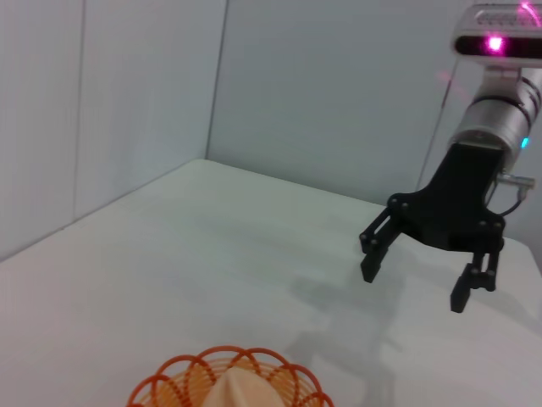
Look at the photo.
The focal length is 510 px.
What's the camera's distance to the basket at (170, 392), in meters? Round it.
about 0.40 metres
